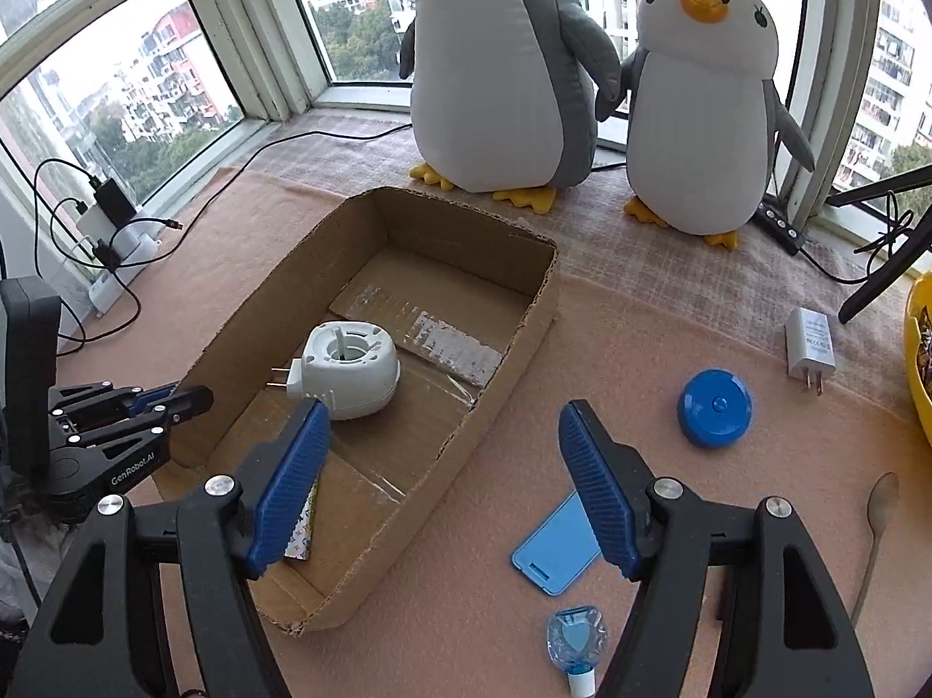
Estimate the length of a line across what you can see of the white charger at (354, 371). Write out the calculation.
Physical size ≈ 6.0 cm
Edges: (305, 347), (394, 392)
Size in the image = √((394 - 305)² + (392 - 347)²) = 100 px
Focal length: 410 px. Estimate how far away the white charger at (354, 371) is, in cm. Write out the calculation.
Distance from the camera = focal length · physical size / size in the image = 410 · 6.0 / 100 = 24.6 cm
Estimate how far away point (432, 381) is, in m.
0.260
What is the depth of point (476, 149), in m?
0.328
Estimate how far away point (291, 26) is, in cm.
48.5
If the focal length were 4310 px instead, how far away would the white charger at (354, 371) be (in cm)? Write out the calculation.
Distance from the camera = focal length · physical size / size in the image = 4310 · 6.0 / 100 = 258.6 cm
